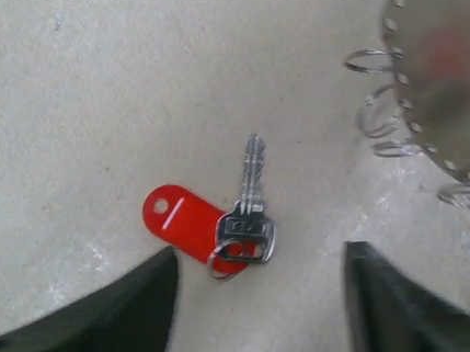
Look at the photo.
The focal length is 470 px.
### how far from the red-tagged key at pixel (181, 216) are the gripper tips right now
5 centimetres

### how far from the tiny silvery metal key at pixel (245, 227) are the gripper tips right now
5 centimetres

